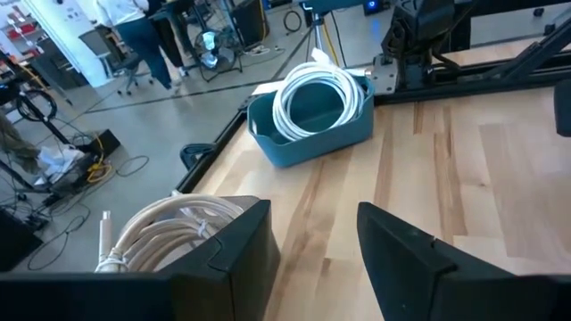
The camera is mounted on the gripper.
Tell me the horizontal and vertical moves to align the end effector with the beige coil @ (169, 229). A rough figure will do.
Left 14 cm, down 12 cm.

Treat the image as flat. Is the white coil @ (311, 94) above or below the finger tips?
Above.

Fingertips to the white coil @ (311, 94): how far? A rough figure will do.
Approximately 44 cm.

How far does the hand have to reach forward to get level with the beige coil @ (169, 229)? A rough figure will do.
Approximately 18 cm.

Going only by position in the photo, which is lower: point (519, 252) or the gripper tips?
Point (519, 252).

